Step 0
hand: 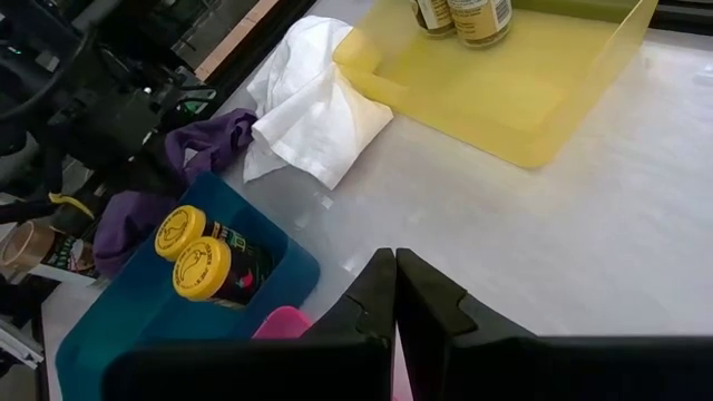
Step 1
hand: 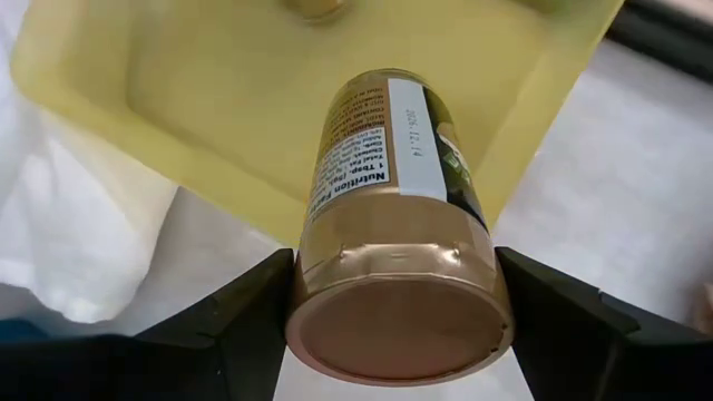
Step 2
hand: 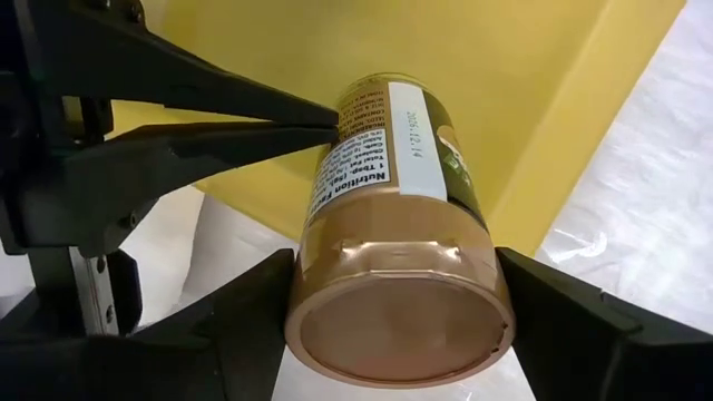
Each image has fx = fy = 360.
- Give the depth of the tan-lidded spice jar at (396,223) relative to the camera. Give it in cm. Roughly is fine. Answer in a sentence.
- It's roughly 8 cm from the lens.
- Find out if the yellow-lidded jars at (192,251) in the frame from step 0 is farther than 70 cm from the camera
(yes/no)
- no
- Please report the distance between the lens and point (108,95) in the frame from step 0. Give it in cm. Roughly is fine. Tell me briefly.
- Estimated at 31 cm.
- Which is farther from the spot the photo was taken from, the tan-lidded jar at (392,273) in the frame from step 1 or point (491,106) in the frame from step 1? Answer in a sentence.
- Point (491,106) in the frame from step 1, it's more distant.
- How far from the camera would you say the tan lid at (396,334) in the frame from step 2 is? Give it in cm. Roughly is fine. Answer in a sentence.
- It's roughly 9 cm from the lens.
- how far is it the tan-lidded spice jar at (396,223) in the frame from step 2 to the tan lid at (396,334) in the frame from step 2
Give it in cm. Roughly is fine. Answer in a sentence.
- It's about 3 cm.
